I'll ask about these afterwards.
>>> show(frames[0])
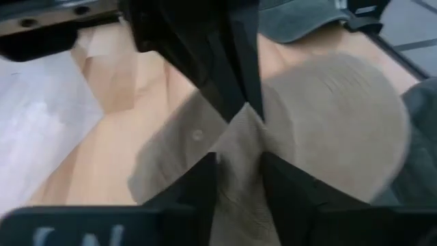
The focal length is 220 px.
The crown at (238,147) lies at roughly 10 cm from the camera.
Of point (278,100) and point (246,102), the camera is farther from point (278,100).
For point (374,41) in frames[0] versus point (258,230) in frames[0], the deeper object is point (374,41) in frames[0].
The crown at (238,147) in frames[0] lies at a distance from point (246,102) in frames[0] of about 2 cm.
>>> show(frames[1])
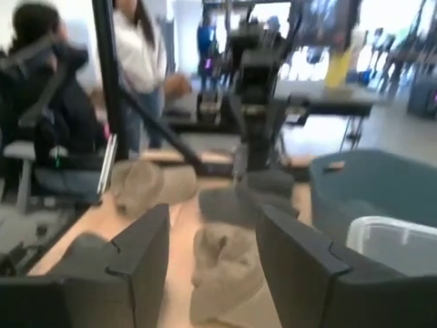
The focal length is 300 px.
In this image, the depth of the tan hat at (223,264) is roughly 37 cm.
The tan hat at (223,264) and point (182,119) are 78 cm apart.
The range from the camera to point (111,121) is 74 cm.
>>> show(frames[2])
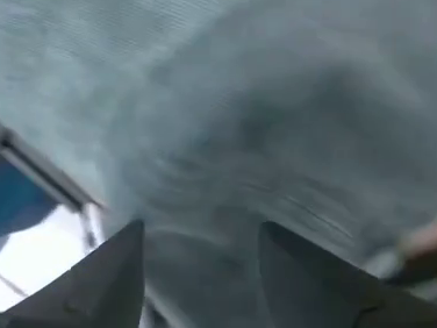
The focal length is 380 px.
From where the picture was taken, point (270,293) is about 10 cm away.
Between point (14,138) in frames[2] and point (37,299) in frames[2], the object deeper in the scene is point (14,138) in frames[2].
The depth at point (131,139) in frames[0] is 27 cm.
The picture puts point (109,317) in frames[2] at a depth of 6 cm.
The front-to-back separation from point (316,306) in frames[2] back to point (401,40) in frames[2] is 4 cm.
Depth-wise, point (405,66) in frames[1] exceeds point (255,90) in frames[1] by 399 cm.
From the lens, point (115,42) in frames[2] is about 12 cm away.
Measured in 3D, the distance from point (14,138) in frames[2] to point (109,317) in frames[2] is 16 cm.
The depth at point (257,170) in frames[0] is 11 cm.
